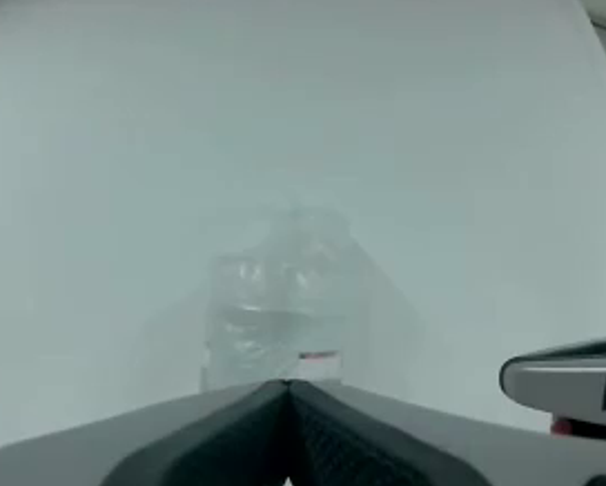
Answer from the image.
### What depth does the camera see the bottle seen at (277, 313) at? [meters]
0.499 meters

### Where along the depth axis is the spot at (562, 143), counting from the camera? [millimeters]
833 millimeters

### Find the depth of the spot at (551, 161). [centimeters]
82.1 centimeters

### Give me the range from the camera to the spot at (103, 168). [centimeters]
84.7 centimeters

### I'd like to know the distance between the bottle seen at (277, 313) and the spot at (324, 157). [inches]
18.7 inches

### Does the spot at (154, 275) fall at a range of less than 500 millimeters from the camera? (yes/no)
No

